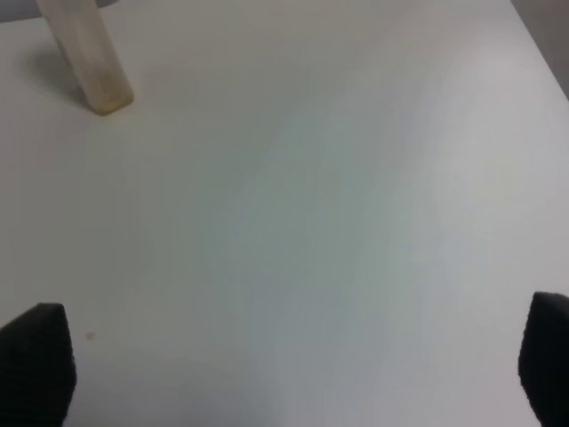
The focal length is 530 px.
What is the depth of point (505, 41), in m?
0.52
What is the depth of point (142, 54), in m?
0.56
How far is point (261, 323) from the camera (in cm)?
36.0
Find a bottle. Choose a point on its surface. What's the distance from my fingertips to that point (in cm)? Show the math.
Where the fingertips would meet: pixel (303, 354), depth ~ 12.0 cm
Bottle: pixel (86, 59), depth ~ 46.0 cm
Forward = object depth - fingertip depth = 46.0 - 12.0 = 34.0 cm
Right of the fingertips ~ -17.1 cm
Down from the fingertips ~ -16.5 cm
Straight-line distance = sqrt(forward**2 + right**2 + down**2) = sqrt(34.0**2 + (-17.1)**2 + (-16.5)**2) = 41.5 cm
